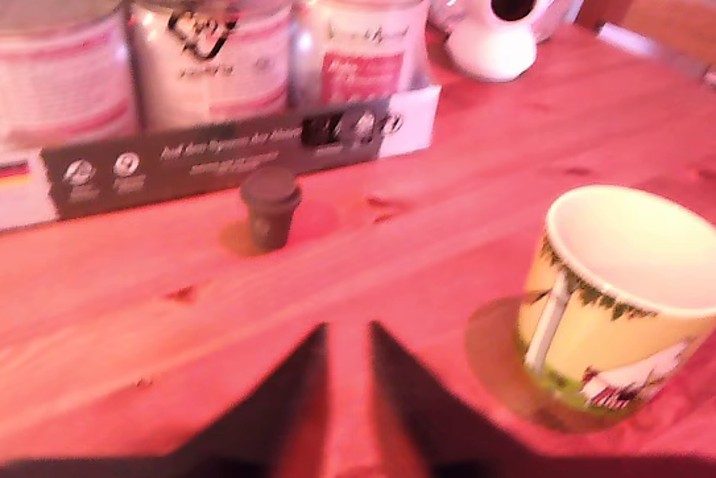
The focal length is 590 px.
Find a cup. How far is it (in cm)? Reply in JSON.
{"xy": [633, 279], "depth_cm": 30.4}
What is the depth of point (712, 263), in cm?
26.3
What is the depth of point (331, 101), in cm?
40.1
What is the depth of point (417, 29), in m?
0.394
